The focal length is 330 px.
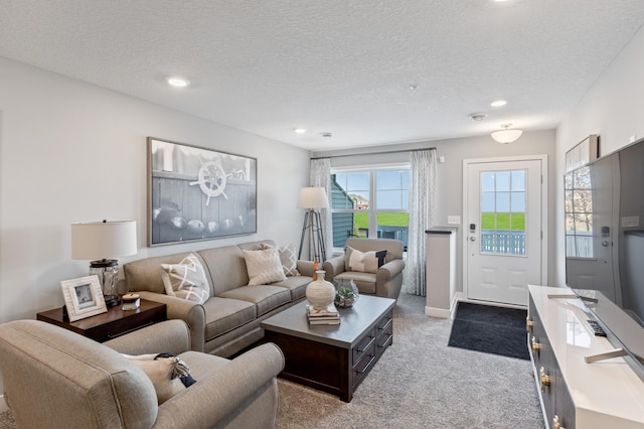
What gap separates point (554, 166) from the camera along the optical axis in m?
4.21

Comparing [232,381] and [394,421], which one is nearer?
[232,381]

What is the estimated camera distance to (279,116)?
144 inches

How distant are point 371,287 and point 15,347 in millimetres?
3387

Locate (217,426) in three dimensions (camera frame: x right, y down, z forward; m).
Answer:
(-0.44, 0.90, 1.39)

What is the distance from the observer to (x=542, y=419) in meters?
2.09

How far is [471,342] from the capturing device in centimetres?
328

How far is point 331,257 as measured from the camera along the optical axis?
18.9 feet

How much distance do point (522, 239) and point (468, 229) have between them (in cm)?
68

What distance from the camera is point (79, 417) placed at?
3.40ft

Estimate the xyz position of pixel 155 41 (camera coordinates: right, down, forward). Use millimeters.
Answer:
(-1018, -1055, 2002)

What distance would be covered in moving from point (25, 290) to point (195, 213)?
1568mm

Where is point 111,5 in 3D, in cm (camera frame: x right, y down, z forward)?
(-106, -105, 164)

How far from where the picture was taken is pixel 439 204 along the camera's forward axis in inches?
194

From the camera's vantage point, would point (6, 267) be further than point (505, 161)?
No

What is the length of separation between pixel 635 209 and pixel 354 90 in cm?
210

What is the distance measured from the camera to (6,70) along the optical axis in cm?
222

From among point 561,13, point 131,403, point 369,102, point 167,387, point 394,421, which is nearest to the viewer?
point 131,403

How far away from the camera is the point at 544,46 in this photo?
2064 millimetres

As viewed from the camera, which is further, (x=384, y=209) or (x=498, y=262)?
(x=384, y=209)

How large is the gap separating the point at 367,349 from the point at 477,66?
2283 millimetres

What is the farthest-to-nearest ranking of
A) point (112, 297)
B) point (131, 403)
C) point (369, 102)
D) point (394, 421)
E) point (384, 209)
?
point (384, 209), point (369, 102), point (112, 297), point (394, 421), point (131, 403)

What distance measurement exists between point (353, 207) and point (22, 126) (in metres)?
4.40
